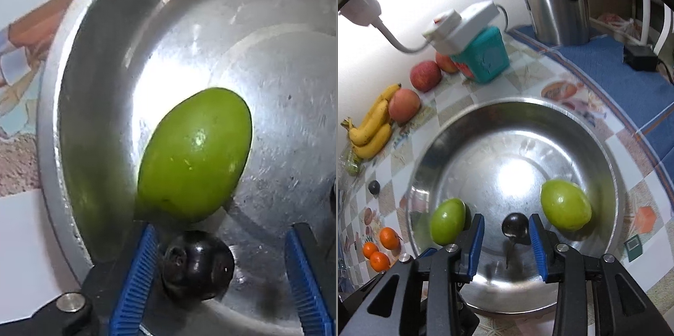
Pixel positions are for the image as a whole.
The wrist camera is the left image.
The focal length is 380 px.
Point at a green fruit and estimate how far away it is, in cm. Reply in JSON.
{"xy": [195, 154], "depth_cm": 13.0}
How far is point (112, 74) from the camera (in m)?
0.15
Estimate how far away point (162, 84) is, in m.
0.17
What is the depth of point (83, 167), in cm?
13.2
